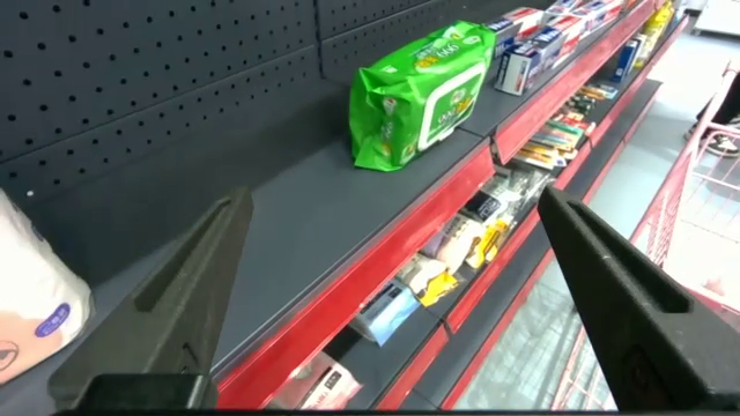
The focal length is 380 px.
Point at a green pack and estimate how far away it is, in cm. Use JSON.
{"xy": [422, 93], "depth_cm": 36.5}
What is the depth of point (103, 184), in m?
0.42
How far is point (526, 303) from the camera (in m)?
1.35
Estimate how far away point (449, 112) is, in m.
0.42
